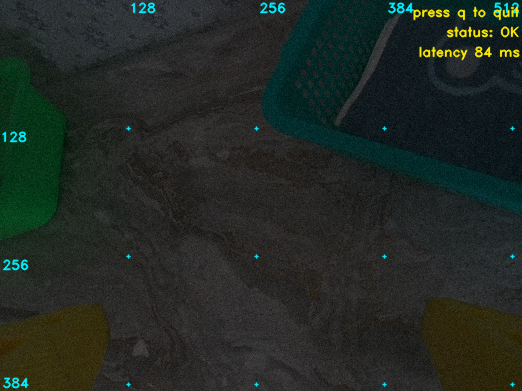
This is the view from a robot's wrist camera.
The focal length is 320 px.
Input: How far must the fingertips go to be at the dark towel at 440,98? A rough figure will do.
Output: 26 cm
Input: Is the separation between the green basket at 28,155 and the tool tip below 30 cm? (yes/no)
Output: no
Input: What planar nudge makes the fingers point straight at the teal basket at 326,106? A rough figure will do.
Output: 6 cm right and 2 cm up
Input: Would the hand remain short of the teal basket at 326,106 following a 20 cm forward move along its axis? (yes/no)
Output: yes
